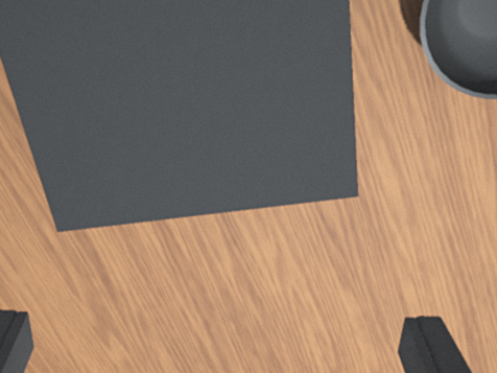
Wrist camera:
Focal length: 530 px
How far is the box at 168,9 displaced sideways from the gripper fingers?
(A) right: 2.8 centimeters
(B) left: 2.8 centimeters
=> (B) left: 2.8 centimeters
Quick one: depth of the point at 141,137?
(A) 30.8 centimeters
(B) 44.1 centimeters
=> (A) 30.8 centimeters
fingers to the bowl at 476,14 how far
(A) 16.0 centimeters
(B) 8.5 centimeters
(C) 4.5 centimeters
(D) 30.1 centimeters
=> (D) 30.1 centimeters
